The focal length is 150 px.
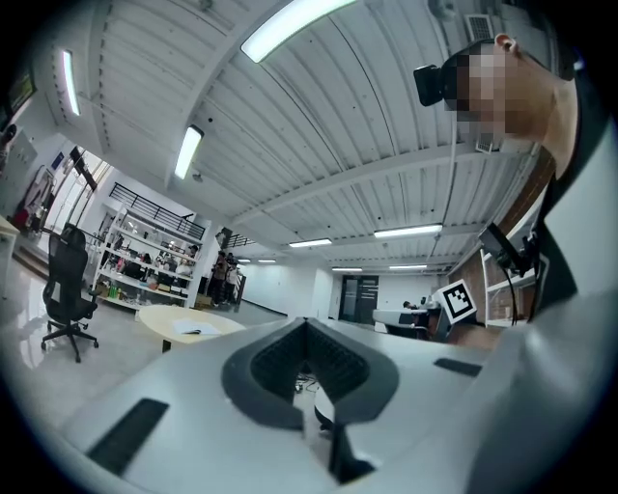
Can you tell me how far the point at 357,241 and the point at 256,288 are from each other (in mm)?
5099

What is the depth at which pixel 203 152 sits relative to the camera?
1782 millimetres

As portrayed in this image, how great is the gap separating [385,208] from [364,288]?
449.4 centimetres

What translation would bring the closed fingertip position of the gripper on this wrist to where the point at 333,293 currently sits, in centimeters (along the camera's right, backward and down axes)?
(117.6, -591.0, 193.4)

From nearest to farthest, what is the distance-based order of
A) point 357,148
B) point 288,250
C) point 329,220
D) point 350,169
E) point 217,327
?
point 217,327 < point 357,148 < point 350,169 < point 329,220 < point 288,250

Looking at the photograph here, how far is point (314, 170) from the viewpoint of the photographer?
1.967 m

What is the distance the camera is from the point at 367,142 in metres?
1.404

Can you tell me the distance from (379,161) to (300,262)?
4594mm

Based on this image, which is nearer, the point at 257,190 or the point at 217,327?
the point at 217,327

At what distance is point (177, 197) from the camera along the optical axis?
9.102 feet

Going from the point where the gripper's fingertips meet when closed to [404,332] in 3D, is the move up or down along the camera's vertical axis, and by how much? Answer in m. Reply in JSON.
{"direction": "down", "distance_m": 0.104}

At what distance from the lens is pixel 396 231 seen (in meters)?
2.266

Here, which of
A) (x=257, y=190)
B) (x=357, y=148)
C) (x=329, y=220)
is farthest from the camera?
(x=329, y=220)

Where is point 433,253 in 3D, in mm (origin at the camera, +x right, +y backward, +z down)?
(4031, -3759, 180)

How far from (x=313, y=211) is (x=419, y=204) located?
2019 millimetres

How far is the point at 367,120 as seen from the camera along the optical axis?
1.158 metres

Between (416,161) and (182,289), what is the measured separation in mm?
4421

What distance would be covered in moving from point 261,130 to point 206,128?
0.807 meters

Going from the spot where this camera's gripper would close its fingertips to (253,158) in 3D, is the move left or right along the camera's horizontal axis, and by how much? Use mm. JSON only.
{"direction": "left", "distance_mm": 781}

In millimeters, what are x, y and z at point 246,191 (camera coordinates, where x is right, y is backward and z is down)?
(-1170, -2657, -1112)

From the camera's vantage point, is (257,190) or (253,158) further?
(257,190)

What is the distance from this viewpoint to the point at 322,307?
5430 millimetres

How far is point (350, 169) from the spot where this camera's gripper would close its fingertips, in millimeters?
2111

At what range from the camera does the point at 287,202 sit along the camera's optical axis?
247.5cm

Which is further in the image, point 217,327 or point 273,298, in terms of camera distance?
point 273,298

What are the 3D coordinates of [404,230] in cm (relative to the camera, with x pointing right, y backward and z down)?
(165.5, -217.7, -29.6)

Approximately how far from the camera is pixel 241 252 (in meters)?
6.697
